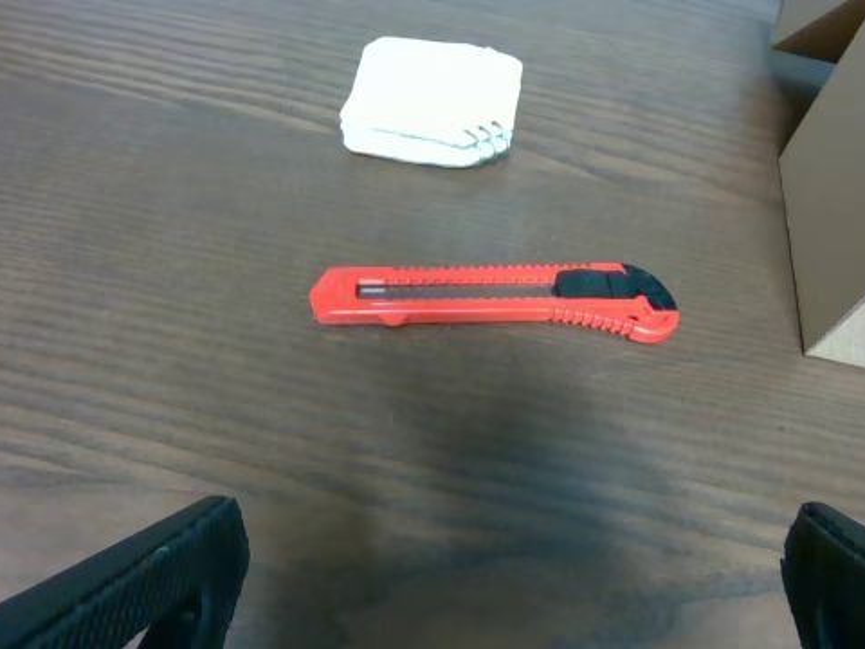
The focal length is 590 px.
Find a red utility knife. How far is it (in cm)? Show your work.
Location: (610, 298)
Opposite edges: (318, 284), (674, 306)
Apparent span = √((674 − 318)² + (306 − 284)²) = 357 px
Actual span ≈ 14.3 cm
Distance from the camera = focal length × actual span / apparent span = 590 × 14.3 / 357 = 23.6 cm
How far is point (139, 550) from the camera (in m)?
0.073
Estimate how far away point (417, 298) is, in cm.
23.1
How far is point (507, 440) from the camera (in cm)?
21.2
